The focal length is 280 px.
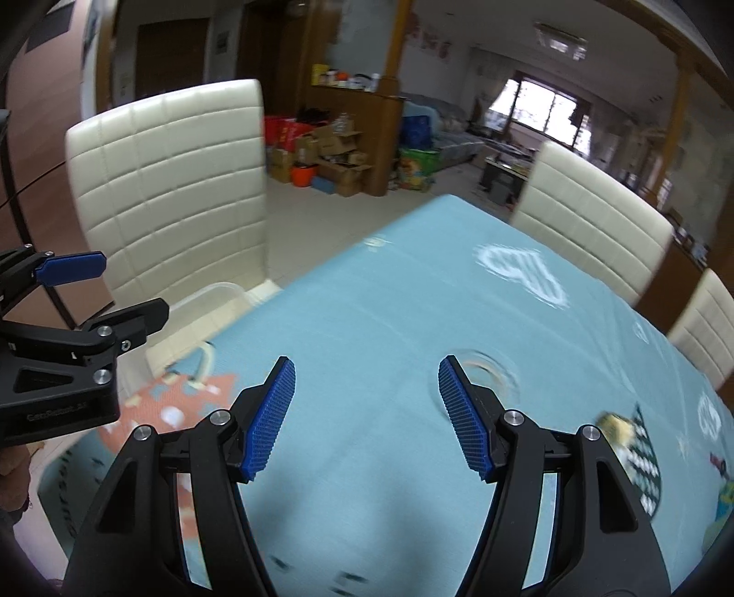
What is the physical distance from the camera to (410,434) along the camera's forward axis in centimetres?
19.3

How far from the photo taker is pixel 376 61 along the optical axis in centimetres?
195.0

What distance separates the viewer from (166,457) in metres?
0.057

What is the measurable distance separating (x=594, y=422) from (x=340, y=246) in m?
1.581

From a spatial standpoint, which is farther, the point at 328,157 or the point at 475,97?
the point at 475,97

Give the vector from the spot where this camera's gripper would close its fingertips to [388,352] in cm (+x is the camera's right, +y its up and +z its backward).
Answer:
(1.9, -1.4, -11.7)

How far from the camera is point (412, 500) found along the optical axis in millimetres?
155

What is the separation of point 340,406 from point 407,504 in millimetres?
90

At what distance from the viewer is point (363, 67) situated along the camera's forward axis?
1978 mm

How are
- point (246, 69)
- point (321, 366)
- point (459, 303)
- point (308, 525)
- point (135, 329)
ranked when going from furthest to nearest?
point (246, 69) → point (459, 303) → point (321, 366) → point (308, 525) → point (135, 329)

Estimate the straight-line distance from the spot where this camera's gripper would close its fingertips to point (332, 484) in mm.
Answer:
97

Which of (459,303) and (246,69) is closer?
(459,303)

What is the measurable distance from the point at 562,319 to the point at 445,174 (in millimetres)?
3231

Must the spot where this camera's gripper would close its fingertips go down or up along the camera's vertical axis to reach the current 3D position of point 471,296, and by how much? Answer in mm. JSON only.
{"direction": "up", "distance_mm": 34}

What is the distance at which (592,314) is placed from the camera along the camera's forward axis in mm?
342

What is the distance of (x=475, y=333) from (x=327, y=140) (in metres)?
2.129

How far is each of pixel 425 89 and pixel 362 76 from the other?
6.560ft

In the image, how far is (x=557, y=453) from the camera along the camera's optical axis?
60mm

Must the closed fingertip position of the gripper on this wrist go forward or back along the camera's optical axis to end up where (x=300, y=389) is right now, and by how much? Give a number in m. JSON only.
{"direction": "forward", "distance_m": 0.078}

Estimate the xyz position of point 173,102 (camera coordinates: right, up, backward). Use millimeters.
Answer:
(-333, 332, -316)

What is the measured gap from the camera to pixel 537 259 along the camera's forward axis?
1.400 ft

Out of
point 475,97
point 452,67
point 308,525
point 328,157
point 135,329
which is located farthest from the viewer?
point 475,97

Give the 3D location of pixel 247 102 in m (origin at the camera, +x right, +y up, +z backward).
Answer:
(-0.225, 0.363, -0.409)

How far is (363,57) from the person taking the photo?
1.901 meters

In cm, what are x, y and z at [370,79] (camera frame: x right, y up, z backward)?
(4.2, 188.8, -195.9)

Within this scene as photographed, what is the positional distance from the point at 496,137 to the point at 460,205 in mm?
5499

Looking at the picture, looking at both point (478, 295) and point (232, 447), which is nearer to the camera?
point (232, 447)
